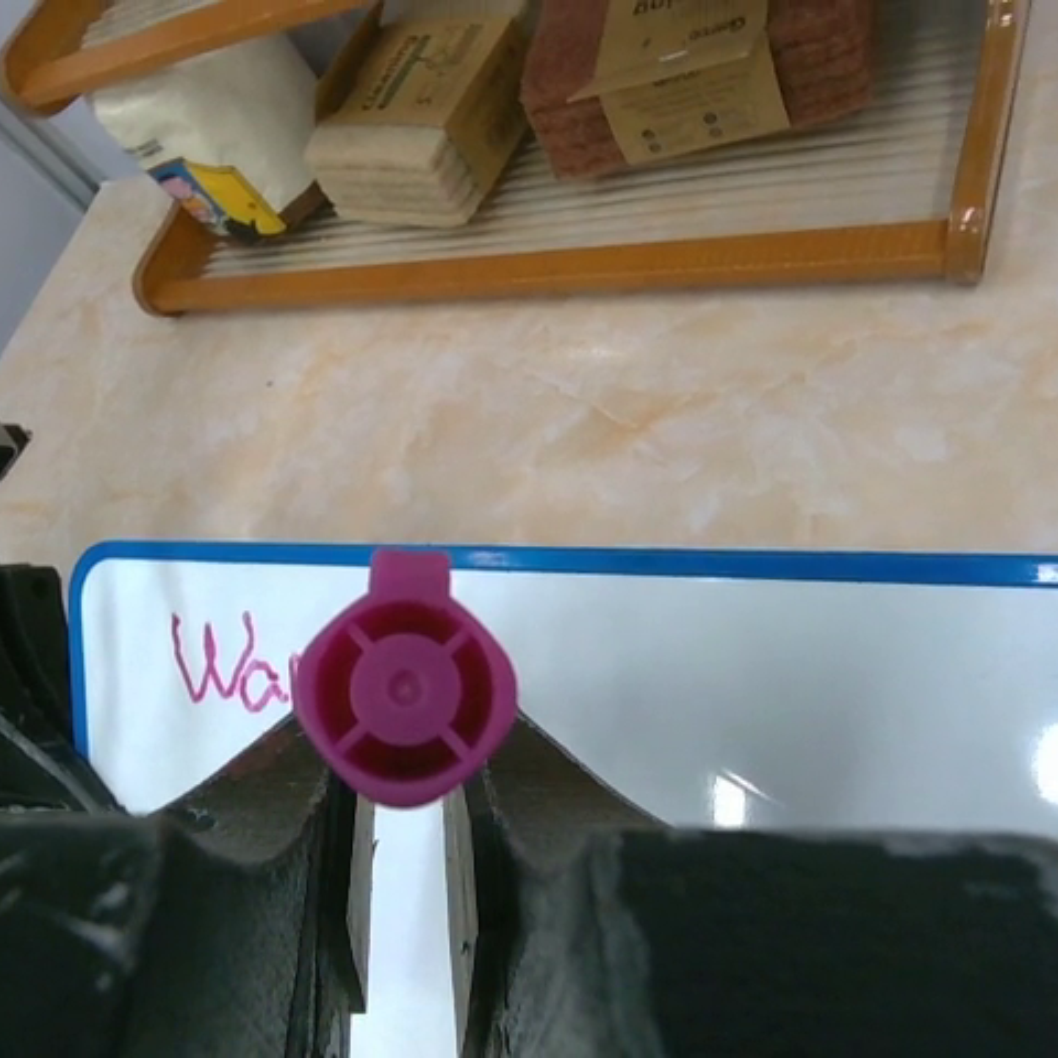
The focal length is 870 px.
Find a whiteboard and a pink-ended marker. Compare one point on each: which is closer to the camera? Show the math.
Whiteboard: at (739, 688), depth ≈ 17.6 cm
Pink-ended marker: at (406, 688), depth ≈ 7.4 cm
Compare the depths: 7.4 < 17.6
Answer: pink-ended marker
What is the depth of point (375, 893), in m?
0.23
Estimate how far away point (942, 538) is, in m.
0.29
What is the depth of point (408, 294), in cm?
46.7
